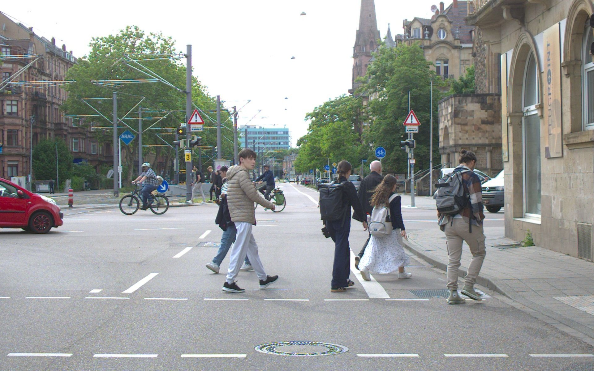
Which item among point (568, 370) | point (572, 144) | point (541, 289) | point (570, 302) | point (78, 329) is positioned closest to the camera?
point (568, 370)

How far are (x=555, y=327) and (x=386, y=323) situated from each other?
1.63 metres

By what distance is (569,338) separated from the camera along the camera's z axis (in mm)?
9458

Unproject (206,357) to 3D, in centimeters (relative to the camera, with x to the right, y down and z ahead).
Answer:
(-72, 142, 860)

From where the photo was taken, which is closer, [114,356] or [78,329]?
[114,356]

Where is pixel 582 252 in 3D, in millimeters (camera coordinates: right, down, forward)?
(4561, 1112, 16844)

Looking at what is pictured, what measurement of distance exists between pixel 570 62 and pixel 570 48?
242 mm

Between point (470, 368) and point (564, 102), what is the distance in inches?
417

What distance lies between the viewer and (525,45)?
20688 mm

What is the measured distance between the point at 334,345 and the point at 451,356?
3.50 ft

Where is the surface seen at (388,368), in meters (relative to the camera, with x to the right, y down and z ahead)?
(0.71, 1.42, 8.08)

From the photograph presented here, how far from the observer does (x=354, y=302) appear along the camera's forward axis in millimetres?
12351

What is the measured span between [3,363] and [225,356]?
1737 mm

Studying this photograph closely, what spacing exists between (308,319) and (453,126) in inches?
2631

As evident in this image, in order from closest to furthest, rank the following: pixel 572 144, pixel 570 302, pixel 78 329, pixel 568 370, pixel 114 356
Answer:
pixel 568 370 < pixel 114 356 < pixel 78 329 < pixel 570 302 < pixel 572 144

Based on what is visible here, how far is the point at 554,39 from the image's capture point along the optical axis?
1835 centimetres

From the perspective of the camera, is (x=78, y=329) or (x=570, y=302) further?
(x=570, y=302)

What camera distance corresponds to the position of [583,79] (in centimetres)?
1688

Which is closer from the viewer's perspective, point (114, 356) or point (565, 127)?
point (114, 356)

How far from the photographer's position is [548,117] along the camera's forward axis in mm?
18769

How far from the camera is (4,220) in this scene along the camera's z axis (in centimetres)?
2535

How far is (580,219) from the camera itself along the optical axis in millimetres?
17009

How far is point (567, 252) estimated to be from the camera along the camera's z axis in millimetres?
17714
